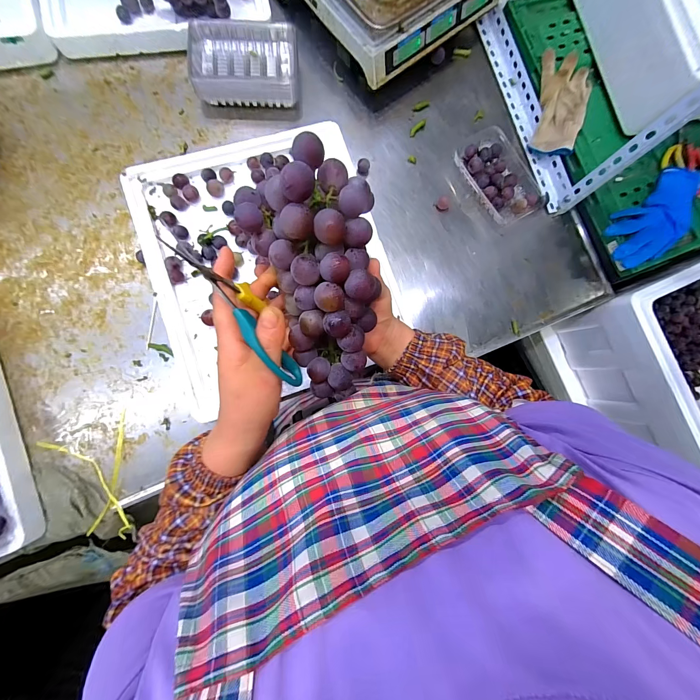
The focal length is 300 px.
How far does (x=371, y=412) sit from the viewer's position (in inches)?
11.23

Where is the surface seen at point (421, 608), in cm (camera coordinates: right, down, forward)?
(3.6, 13.0, 15.2)

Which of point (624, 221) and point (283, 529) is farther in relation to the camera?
point (624, 221)

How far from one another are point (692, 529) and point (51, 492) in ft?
2.36

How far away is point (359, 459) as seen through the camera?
9.17 inches

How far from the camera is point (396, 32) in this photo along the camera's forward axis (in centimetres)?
50.7

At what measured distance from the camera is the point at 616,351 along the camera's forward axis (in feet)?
1.99

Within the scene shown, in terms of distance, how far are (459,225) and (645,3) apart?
42.8cm

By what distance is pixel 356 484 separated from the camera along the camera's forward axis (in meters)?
0.22

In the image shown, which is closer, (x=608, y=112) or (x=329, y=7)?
(x=329, y=7)

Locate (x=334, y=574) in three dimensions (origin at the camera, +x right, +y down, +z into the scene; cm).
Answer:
(-0.9, 13.1, 17.6)

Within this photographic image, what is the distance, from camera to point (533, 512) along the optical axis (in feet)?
0.58

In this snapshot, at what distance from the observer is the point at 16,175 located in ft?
1.67

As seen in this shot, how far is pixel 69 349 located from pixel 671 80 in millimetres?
1061

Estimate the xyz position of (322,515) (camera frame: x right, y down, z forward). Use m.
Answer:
(-0.018, 0.109, 0.199)

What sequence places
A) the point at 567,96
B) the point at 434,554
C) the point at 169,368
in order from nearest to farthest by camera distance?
the point at 434,554 → the point at 169,368 → the point at 567,96

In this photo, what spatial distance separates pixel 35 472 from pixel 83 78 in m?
0.68

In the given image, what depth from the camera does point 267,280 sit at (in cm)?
29.4

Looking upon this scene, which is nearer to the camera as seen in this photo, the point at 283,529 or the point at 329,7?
the point at 283,529

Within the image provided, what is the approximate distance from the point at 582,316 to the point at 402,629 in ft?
2.36

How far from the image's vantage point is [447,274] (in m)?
0.57

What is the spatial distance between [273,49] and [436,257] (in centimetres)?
46.7

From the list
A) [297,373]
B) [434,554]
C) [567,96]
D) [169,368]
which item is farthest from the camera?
[567,96]
